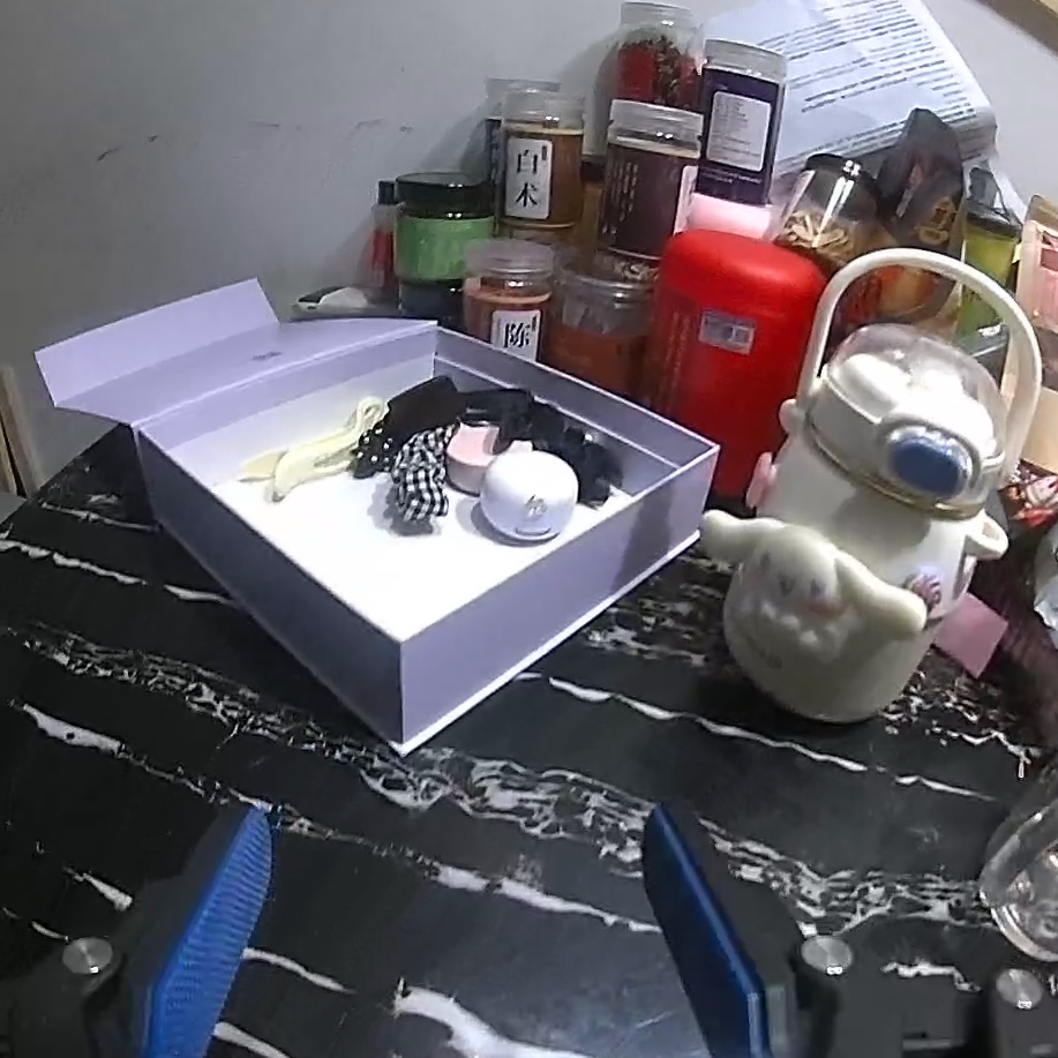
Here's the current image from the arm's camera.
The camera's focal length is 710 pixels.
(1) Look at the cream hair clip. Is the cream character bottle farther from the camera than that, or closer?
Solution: closer
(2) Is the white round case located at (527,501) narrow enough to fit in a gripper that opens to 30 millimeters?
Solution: no
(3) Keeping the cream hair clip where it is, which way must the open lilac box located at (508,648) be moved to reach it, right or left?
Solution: left
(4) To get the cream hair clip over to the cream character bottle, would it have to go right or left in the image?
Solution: right
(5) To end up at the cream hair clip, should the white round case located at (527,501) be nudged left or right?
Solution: left
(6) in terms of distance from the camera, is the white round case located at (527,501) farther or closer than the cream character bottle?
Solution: farther
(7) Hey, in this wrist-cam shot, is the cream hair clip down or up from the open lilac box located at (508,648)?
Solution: up
